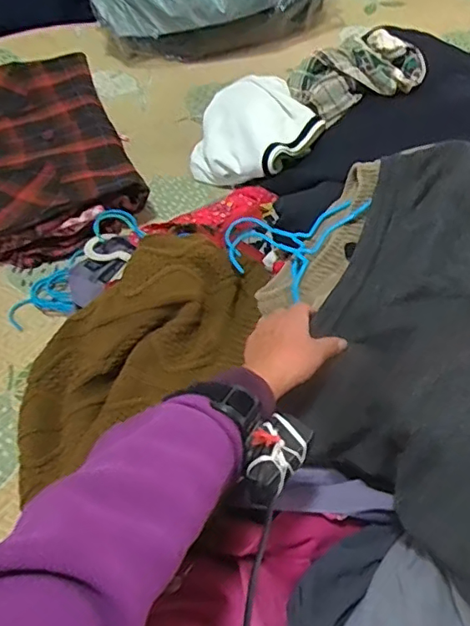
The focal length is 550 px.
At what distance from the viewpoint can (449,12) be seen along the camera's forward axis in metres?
1.398

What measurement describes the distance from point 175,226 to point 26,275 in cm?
26.1

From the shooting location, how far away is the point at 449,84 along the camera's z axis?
35.88 inches

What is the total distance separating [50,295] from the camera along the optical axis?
2.830ft

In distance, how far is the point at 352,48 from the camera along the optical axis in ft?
2.965

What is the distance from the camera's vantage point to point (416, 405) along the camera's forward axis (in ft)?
1.521

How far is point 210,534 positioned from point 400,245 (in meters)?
0.372

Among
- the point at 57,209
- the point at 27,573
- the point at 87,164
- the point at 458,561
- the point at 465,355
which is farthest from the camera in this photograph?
the point at 87,164

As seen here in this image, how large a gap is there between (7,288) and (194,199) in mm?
354

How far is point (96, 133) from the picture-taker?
1053 millimetres

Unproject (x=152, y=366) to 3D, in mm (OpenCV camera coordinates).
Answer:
(-92, 62, 632)

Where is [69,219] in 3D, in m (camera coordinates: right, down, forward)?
(-0.261, -0.147, 0.912)

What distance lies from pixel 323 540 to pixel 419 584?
96mm

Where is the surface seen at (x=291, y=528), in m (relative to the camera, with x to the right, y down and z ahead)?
(0.055, 0.206, 0.514)

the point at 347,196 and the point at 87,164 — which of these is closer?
the point at 347,196

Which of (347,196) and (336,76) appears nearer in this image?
(347,196)

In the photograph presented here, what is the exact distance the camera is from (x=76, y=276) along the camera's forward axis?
82.8cm

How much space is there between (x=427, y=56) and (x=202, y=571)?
858 millimetres

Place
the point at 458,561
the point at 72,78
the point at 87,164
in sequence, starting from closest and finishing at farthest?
the point at 458,561 → the point at 87,164 → the point at 72,78

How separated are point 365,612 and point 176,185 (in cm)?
79.2

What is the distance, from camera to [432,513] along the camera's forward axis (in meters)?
0.435

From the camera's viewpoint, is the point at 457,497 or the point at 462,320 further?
the point at 462,320

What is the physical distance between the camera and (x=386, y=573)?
1.485 ft
